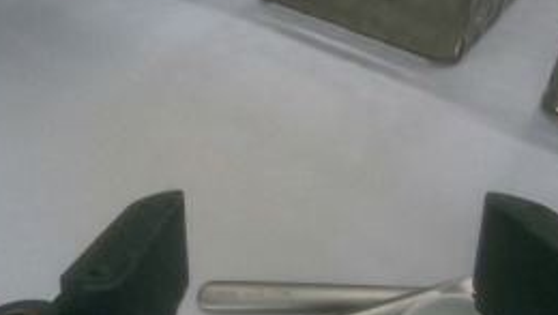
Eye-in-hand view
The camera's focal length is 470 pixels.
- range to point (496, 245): 0.091m
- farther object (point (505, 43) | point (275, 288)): point (505, 43)
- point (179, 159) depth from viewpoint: 0.242m
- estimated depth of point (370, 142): 0.234m
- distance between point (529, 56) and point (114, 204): 0.237m
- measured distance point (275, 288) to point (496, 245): 0.110m
